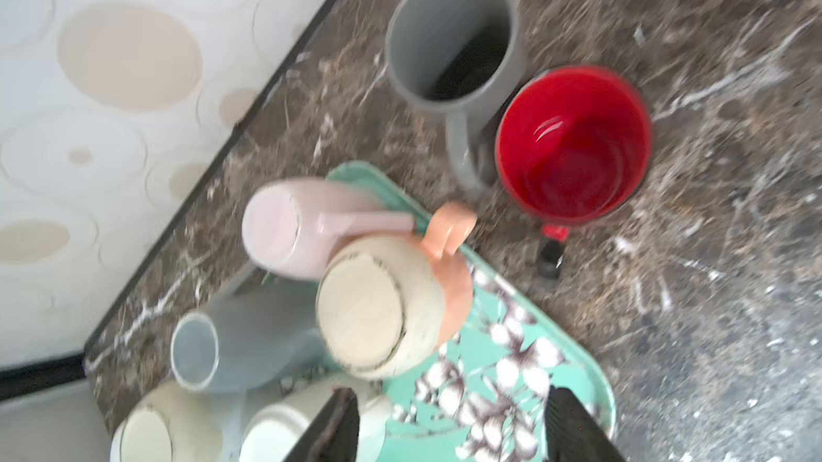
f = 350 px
The in-plane displacement between the gripper axis and the red mug at [574, 140] amounts to 3.8 inches right and 0.3 inches up.
To face the teal flowered tray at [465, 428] head-on, the hand should translate 0.5 inches right and 7.5 inches down.
To reach the pink mug at [305, 214], the hand has to go left.
The lateral correction needed for the grey mug at [476, 38] is to the right.
